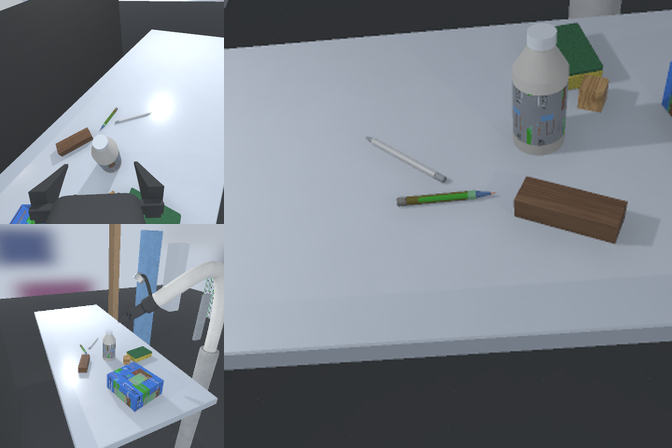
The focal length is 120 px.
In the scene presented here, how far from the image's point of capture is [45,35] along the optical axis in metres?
0.546

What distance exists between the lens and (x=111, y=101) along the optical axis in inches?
18.99

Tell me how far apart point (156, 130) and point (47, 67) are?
57.8cm

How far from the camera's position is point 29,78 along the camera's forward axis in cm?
56.3

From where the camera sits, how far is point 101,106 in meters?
0.475

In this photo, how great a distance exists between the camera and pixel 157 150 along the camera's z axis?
34.7cm

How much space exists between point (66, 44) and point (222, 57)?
732 mm

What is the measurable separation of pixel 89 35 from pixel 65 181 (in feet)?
2.464

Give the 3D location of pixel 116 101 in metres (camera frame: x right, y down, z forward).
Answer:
(0.017, -0.038, 0.476)

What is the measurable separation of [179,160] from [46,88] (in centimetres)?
66.1

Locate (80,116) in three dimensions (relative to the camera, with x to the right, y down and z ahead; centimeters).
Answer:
(-11.6, 1.5, 46.1)

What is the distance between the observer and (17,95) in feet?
1.805

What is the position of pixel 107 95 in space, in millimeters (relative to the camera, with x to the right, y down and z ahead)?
(-15, -65, 502)

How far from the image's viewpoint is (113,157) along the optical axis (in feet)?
0.830

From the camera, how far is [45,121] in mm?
724

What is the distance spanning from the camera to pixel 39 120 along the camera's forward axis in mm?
691
